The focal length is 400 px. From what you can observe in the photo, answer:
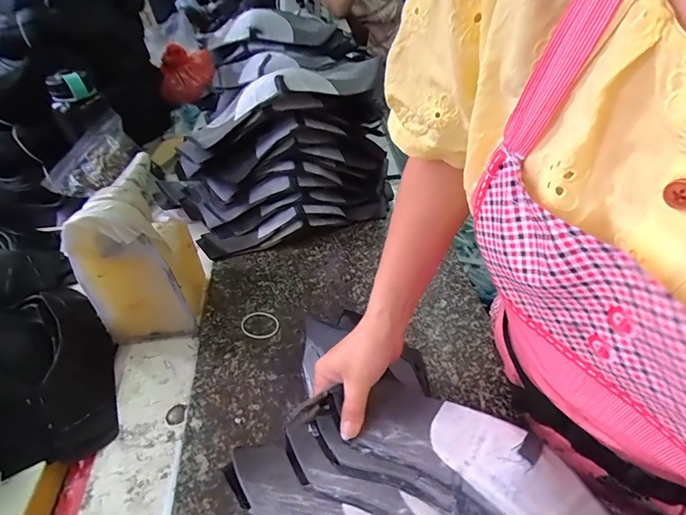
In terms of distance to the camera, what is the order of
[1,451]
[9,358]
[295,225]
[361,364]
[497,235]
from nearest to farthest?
[497,235] → [361,364] → [1,451] → [9,358] → [295,225]

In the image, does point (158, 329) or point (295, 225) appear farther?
point (295, 225)

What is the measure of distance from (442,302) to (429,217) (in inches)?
8.29

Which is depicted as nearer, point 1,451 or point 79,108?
point 1,451

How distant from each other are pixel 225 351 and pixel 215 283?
122 millimetres

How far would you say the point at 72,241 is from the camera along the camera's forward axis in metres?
0.430

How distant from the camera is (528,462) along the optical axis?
0.272m

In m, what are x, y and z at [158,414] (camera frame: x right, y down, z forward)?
(-0.218, 0.185, 0.467)

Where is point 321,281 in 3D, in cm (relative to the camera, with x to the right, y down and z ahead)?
(-3.2, 3.6, 58.3)

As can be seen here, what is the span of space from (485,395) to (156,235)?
425 millimetres

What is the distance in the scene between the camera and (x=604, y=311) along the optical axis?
8.06 inches

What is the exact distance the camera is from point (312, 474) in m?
0.318

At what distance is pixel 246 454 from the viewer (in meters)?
0.332

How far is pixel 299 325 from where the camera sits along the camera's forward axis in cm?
52.6

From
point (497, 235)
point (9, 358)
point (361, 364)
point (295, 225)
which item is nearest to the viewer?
point (497, 235)

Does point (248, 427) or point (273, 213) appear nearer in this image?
point (248, 427)

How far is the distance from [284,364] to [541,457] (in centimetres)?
29.8

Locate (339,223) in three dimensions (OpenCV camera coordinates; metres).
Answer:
(-0.006, -0.056, 0.653)

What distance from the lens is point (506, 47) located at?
198 mm

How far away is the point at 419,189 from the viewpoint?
367 millimetres

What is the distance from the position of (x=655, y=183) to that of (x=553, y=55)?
0.245 feet

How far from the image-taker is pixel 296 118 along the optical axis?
54.8 cm

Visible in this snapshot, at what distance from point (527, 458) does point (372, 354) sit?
5.42 inches
